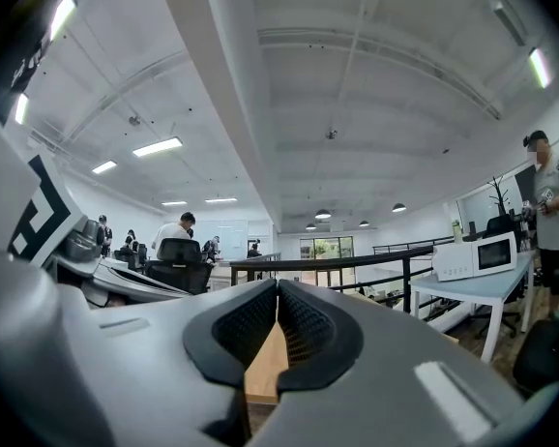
Tell me how far into the scene the surface at [342, 170] sits, measured from the camera. Measure in metres. Just the number.

4.39

is the surface at [320, 161] further away than 9 m from cam

no

Give the 3D distance separating the surface at [182, 148] and the surface at [325, 110]. Measure in metres. Just the number.

3.65

What's the front-to-back distance from the surface at [325, 110] to the surface at [330, 166], relative to the camera in metres? Just the number.

1.89

Is the surface at [169, 216] nearer the camera than the surface at [202, 140], or is it the reverse?

surface at [202, 140]

Can you tell how far the surface at [182, 148] is from the camera in metres? Just the number.

3.22

